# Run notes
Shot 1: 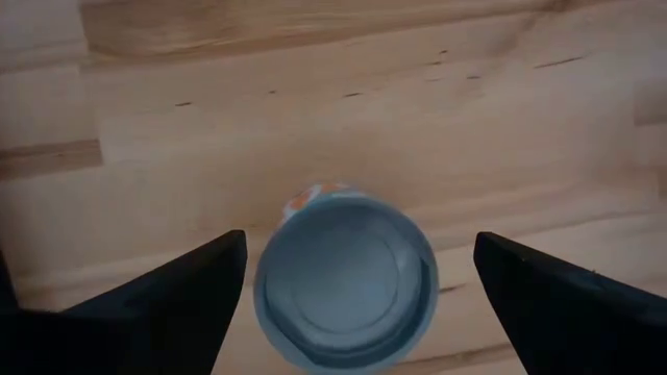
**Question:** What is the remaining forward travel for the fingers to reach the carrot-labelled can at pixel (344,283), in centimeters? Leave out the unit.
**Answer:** 0.8

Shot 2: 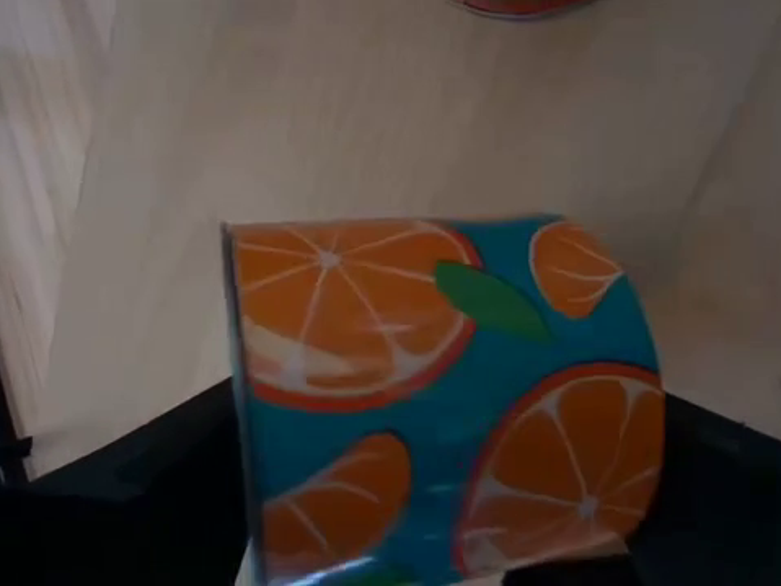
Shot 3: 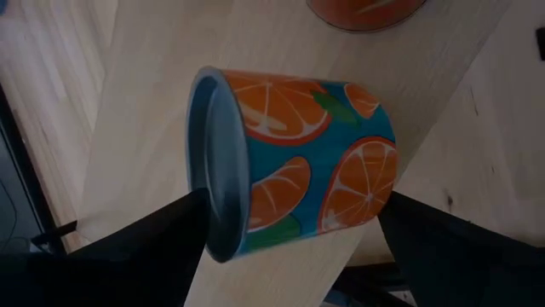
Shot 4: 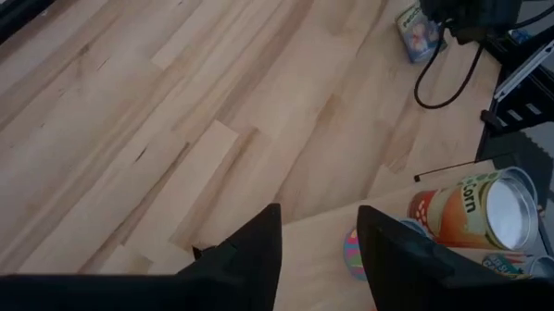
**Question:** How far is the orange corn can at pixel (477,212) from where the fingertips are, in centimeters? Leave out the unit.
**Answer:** 22.7

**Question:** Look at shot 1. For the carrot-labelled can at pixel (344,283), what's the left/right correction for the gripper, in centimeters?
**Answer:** 0.7 to the left

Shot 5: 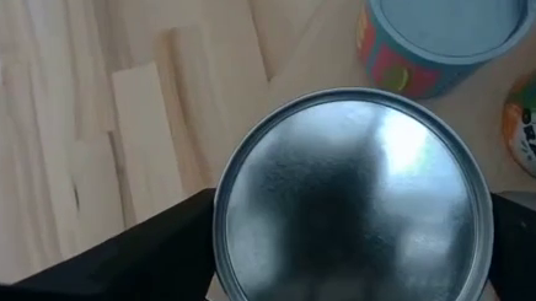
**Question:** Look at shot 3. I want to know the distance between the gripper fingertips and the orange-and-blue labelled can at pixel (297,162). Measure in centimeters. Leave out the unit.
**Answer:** 3.8

